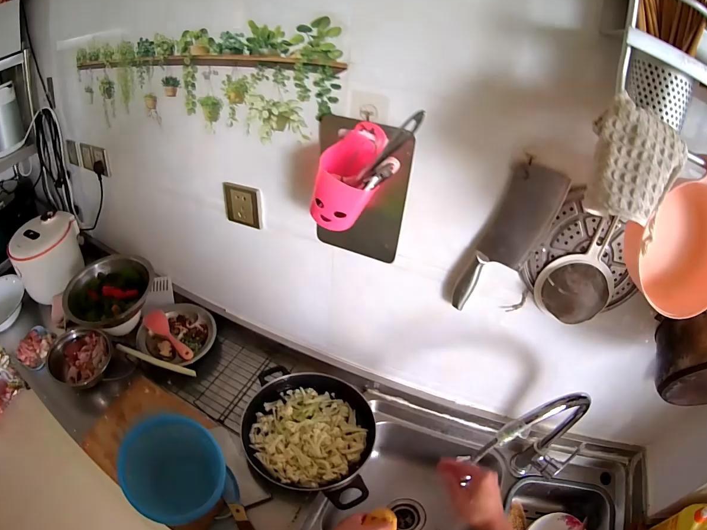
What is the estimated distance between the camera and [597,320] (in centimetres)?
51.9

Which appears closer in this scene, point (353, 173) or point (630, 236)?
point (630, 236)

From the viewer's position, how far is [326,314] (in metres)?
0.771

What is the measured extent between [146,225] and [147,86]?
382 millimetres

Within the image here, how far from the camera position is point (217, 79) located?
0.552 m

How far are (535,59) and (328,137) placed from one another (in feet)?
1.070

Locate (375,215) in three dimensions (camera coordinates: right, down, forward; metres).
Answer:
(0.035, -0.079, 0.578)

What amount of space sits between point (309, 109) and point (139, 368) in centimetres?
73.7

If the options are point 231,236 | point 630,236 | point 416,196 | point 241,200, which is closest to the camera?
point 630,236

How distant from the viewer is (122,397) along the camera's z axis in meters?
0.702

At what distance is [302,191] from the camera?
61.9cm

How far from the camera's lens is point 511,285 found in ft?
1.848

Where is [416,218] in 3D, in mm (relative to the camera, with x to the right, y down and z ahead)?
(99, -74, 566)

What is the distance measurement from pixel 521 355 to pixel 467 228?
0.290 meters

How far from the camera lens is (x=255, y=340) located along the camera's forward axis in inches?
35.30

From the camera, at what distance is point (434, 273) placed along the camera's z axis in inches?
24.28

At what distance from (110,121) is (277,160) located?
0.527 meters

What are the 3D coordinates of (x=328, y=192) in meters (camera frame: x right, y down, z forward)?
(-0.035, -0.102, 0.505)

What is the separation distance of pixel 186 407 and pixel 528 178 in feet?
2.603

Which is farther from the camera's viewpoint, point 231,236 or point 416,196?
point 231,236

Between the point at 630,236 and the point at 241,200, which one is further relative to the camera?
the point at 241,200

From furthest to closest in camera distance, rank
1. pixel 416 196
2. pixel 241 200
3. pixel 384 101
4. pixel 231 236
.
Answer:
1. pixel 231 236
2. pixel 241 200
3. pixel 416 196
4. pixel 384 101

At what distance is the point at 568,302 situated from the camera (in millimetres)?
484
